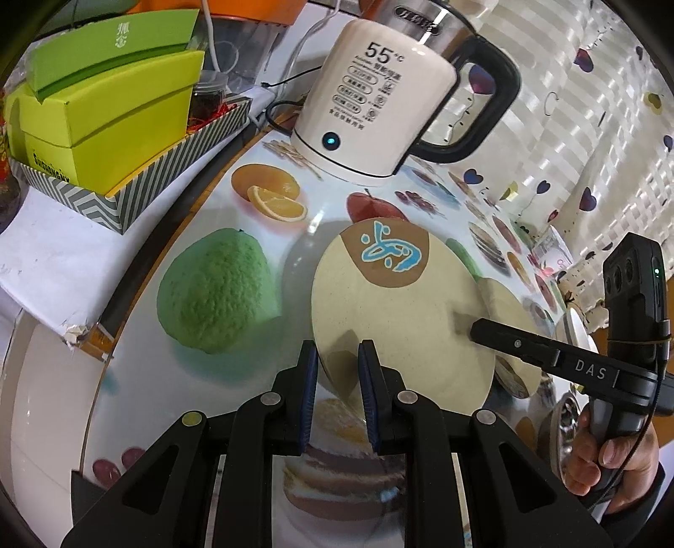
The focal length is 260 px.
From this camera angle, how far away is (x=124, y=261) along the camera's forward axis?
0.436ft

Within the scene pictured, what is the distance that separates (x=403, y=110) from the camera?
211mm

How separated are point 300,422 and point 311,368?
2.9cm

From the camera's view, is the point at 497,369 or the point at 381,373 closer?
the point at 381,373

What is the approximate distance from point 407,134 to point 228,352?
10.54 inches

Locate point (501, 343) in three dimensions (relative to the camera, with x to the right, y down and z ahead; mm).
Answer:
(114, 41, 147)

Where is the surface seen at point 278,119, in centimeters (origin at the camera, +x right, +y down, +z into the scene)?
(-8.1, -23.2, 31.0)

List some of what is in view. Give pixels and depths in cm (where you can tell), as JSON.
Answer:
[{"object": "curtain", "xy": [590, 127]}, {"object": "white electric kettle", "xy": [379, 101], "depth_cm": 20.2}]

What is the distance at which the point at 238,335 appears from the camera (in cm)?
14.4

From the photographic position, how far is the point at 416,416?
0.068m

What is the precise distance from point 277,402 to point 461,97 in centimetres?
53.7

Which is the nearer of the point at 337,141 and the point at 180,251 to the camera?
the point at 180,251

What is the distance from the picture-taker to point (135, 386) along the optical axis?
0.333ft

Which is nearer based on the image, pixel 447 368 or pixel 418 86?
pixel 447 368

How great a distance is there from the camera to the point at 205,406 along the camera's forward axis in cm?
11.5

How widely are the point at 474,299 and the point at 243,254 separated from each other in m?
0.183

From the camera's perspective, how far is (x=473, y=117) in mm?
369

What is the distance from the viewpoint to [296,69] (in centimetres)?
34.8
